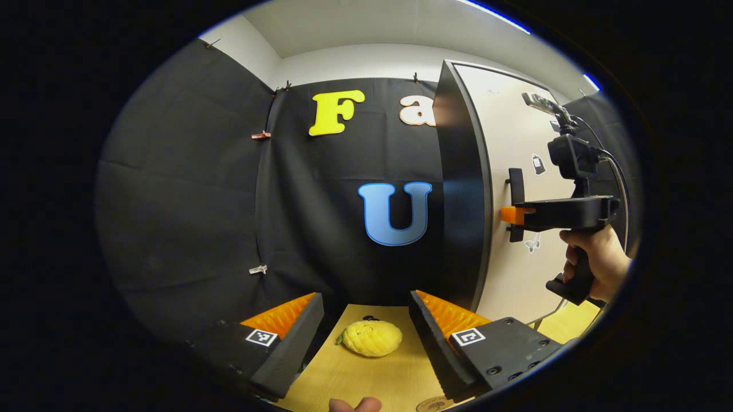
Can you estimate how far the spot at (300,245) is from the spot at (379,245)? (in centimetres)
35.3 cm or so.
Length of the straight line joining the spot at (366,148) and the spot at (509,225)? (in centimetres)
That's roughly 64.9 cm.
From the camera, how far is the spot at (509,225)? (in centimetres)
Maybe 25.9 cm.
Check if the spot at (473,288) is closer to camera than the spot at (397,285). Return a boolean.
true
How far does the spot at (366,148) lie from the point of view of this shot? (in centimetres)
Close to 75.5 cm.
